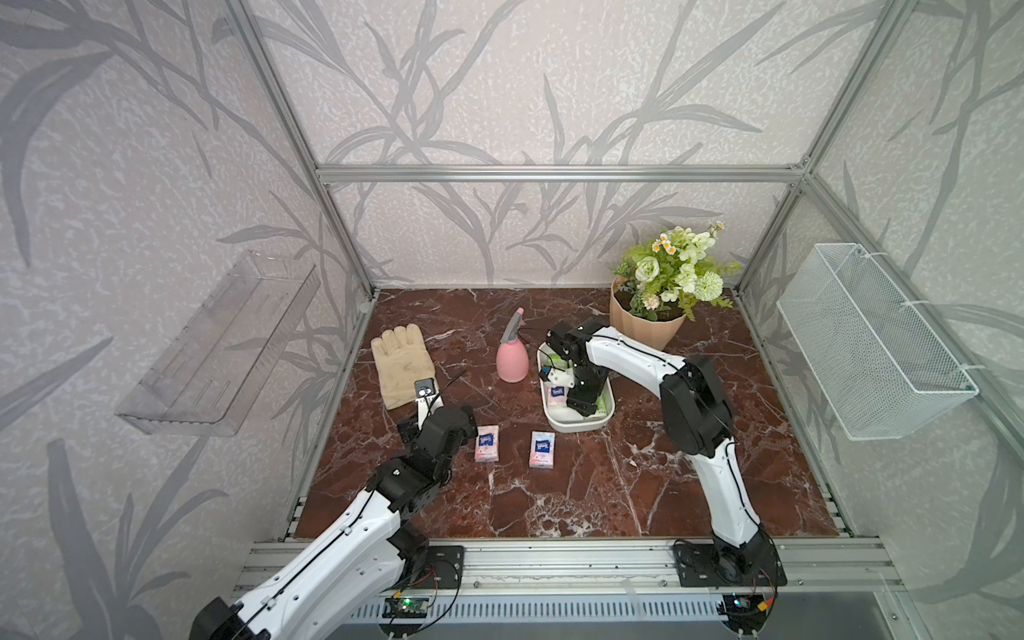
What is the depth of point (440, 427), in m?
0.59
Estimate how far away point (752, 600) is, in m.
0.74
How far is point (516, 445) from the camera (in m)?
0.91
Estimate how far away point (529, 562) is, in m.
0.77
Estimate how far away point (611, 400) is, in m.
0.91
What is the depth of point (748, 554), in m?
0.64
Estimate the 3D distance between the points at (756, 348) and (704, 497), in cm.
58.7
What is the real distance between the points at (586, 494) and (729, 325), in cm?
65.2
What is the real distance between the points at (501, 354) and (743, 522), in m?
0.59
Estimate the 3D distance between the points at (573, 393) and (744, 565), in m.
0.42
